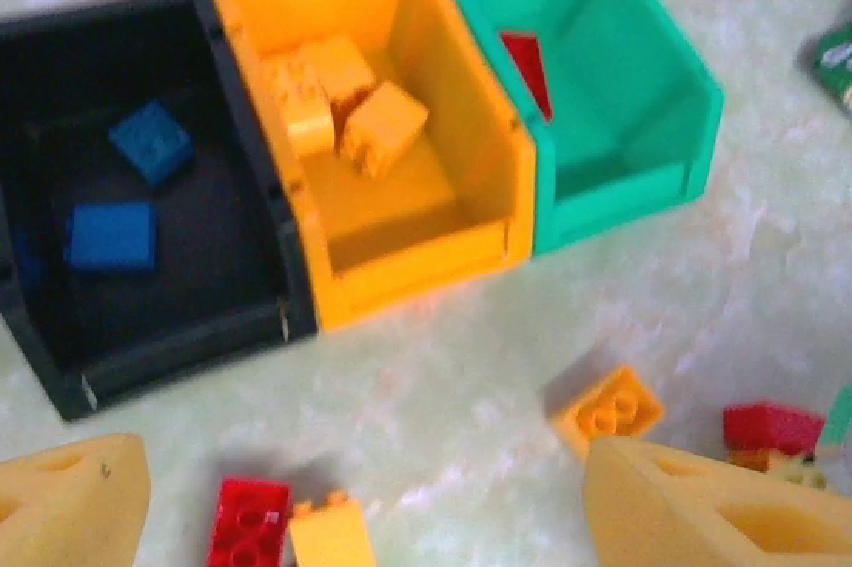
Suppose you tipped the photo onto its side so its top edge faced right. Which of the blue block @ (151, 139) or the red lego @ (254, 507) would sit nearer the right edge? the blue block
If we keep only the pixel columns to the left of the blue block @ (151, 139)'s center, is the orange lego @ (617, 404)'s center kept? no
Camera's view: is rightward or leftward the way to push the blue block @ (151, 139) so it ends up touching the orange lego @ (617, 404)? rightward
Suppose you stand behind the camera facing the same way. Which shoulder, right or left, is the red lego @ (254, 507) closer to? left
